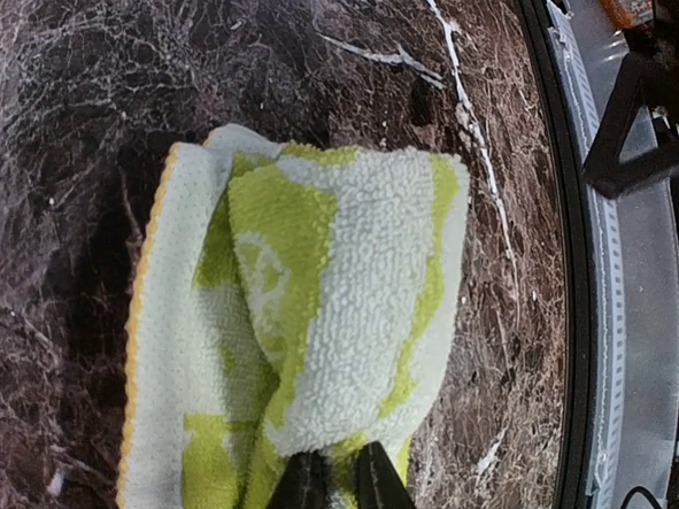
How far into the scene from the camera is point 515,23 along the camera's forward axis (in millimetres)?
253

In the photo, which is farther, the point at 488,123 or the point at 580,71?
the point at 580,71

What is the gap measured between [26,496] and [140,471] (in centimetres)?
4.5

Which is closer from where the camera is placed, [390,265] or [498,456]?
[390,265]

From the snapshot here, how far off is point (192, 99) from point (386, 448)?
0.369 ft

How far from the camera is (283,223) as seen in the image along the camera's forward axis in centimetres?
7.5

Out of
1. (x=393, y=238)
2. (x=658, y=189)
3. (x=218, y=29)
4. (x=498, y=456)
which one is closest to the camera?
(x=393, y=238)

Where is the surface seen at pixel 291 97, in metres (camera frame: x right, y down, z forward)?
(-0.017, -0.056, 0.131)

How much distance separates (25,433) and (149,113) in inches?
3.85

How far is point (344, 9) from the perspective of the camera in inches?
6.02

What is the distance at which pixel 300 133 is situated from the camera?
131 millimetres

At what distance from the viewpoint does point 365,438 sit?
7.8cm

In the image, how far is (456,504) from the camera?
0.149 m

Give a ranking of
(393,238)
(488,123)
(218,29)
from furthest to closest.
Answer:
(488,123), (218,29), (393,238)

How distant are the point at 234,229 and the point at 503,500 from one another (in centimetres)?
19.4

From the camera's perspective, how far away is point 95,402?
0.279 ft

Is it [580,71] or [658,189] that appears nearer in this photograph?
[580,71]

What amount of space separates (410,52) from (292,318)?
154 mm

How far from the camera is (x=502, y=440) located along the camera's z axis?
0.560 feet

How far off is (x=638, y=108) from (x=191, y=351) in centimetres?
18.3

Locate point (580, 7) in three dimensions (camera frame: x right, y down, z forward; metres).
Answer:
(0.341, -0.343, 0.405)

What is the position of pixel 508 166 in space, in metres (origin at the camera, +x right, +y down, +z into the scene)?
(0.094, -0.049, 0.202)

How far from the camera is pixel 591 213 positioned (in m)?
0.263
